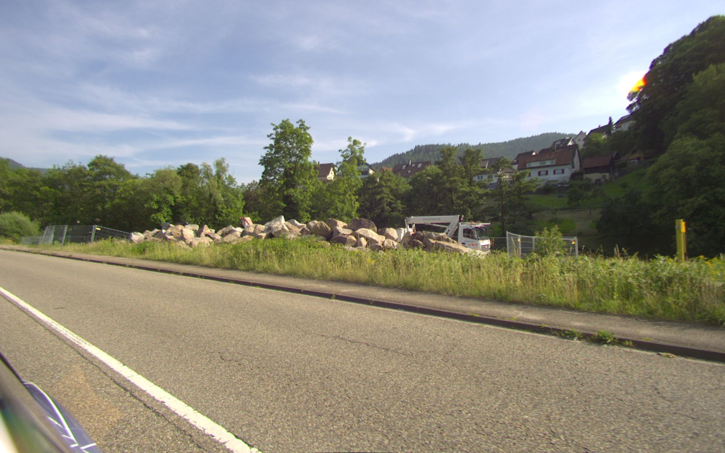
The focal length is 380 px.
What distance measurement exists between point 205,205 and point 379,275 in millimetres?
48205

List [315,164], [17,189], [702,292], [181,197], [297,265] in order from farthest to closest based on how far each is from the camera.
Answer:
[17,189] > [181,197] > [315,164] > [297,265] > [702,292]

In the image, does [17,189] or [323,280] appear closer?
[323,280]

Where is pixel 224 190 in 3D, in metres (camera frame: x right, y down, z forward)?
(-19.65, -5.01, 55.86)

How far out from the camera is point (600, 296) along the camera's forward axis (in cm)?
637

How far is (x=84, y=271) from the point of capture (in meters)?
14.9

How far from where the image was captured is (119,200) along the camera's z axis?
200 ft

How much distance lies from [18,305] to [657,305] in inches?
470

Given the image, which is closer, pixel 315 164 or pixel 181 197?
pixel 315 164

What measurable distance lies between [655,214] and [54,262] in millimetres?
74467

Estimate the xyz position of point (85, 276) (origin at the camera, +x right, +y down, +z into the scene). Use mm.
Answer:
(-9652, 1759, 13412)

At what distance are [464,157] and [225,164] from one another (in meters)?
48.1

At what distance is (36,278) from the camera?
13.0 meters

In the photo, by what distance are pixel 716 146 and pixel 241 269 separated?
236 feet

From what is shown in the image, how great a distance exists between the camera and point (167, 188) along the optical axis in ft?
156

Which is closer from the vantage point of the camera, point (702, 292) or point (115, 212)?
point (702, 292)

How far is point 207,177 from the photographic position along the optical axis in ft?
165

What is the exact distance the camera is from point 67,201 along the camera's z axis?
191 feet

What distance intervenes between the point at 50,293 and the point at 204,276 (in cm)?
377

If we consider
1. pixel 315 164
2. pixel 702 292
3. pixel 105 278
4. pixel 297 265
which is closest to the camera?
pixel 702 292

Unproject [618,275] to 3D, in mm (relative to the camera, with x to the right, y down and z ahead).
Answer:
(4925, 918, 7085)

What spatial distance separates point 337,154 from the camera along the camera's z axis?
3867 centimetres

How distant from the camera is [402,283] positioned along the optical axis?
8.56 metres
